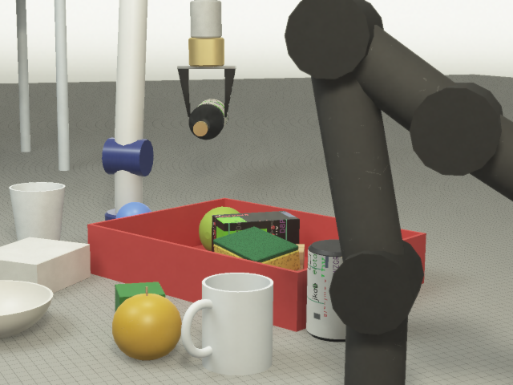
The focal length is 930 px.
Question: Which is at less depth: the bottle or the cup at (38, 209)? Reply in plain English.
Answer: The nearer one is the cup.

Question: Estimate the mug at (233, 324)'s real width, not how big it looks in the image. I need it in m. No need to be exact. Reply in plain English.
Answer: I'd estimate 0.1 metres.

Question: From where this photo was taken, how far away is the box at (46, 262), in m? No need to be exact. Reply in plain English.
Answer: It's 1.3 metres away.

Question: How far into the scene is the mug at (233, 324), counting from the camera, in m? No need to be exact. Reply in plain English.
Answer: Roughly 1.0 metres.

